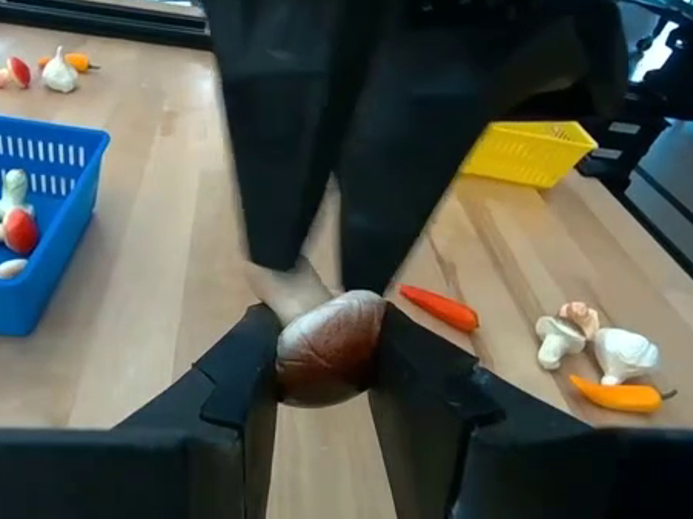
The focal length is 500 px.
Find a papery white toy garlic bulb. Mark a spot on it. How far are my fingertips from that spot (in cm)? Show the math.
Where the fingertips would meet: pixel (322, 334), depth ≈ 11.0 cm
Papery white toy garlic bulb: pixel (626, 350), depth ≈ 30.3 cm
Forward = object depth − fingertip depth = 30.3 − 11.0 = 19.3 cm
Right of the fingertips ≈ 20.5 cm
Down from the fingertips ≈ 4.4 cm
Total distance = √(forward² + right² + down²) = √(19.3² + 20.5² + 4.4²) = 28.5 cm
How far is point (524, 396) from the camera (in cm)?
6.6
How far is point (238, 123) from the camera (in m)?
0.090
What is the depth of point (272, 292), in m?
0.099
